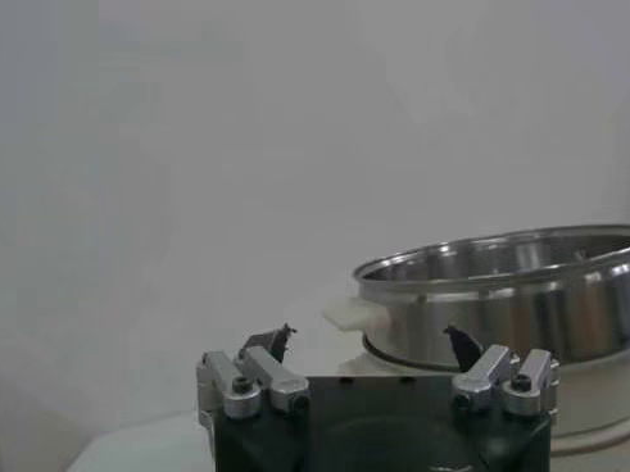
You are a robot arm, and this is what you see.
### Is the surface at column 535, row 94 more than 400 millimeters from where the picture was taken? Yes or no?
yes

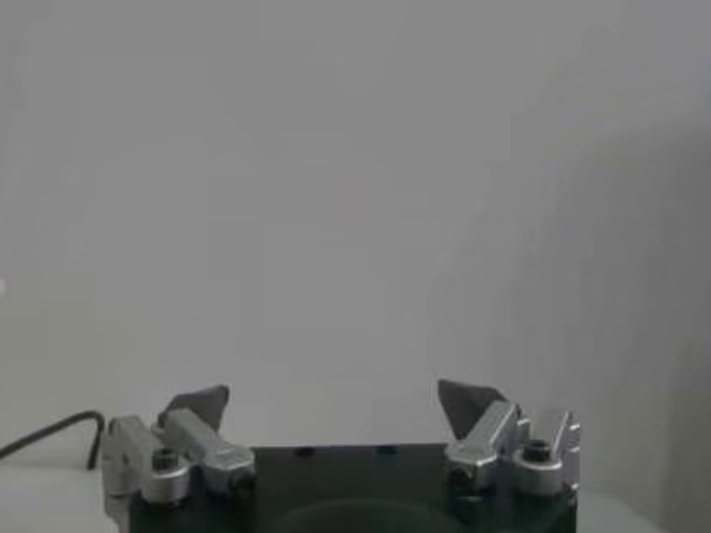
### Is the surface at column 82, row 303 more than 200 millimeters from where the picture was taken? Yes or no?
yes

